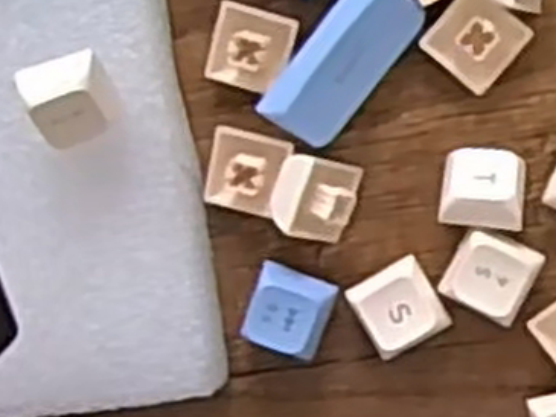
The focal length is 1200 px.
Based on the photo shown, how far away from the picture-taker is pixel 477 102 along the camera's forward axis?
26.8 centimetres

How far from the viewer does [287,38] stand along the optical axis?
26.8cm

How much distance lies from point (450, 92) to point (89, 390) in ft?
0.34

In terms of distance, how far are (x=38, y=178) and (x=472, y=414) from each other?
0.368 feet

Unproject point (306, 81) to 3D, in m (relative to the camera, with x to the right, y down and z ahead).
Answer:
(0.006, -0.028, 0.260)

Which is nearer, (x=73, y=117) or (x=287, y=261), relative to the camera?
(x=73, y=117)

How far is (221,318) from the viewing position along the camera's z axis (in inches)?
11.04

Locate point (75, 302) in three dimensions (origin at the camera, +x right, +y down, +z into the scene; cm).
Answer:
(-4.5, 2.1, 26.8)

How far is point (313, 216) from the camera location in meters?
0.26

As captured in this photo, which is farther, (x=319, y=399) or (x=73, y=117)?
(x=319, y=399)

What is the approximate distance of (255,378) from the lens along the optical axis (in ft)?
0.93

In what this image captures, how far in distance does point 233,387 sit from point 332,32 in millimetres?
87

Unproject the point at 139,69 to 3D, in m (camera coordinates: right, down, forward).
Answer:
(-0.030, -0.030, 0.260)

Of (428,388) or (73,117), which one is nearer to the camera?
(73,117)

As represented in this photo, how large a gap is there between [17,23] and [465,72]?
0.326 ft

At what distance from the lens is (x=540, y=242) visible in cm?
26.8

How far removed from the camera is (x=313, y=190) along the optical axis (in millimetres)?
263

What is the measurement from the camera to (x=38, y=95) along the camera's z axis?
0.25m

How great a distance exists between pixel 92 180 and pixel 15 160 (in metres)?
0.02

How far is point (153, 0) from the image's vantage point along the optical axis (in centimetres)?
26.3
